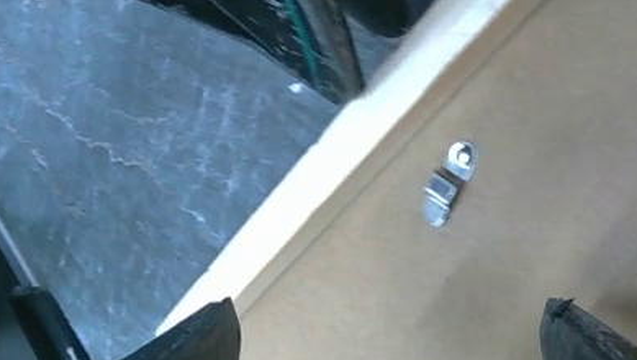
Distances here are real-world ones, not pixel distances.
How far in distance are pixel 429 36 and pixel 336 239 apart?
0.065 metres

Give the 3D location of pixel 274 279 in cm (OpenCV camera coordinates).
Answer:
(-1.3, 3.1, 21.9)

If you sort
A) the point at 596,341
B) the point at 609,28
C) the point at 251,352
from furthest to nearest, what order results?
the point at 251,352 > the point at 609,28 > the point at 596,341

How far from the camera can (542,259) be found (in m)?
0.160

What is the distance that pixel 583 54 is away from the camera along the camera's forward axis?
15.5 centimetres

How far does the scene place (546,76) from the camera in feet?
0.531

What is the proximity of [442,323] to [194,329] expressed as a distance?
0.078m

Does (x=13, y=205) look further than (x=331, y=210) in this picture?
Yes

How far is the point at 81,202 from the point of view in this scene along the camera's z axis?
321mm

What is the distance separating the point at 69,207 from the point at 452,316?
0.210 meters

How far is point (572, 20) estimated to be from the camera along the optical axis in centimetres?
15.8

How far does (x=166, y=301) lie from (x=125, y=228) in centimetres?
3.9

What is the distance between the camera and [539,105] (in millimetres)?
162

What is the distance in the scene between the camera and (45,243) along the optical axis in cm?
34.3

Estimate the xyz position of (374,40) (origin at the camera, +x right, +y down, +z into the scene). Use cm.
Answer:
(1.6, -3.9, 20.0)

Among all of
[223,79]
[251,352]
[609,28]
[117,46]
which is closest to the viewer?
[609,28]

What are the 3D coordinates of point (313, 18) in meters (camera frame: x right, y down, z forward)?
(0.000, -0.035, 0.161)

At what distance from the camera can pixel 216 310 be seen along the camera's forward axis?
5.35 inches

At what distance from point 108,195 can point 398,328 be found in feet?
0.536

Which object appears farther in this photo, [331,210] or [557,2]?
[331,210]

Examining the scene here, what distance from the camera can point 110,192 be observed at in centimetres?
30.6

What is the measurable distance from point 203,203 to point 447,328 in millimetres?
117

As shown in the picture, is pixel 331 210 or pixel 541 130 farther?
pixel 331 210
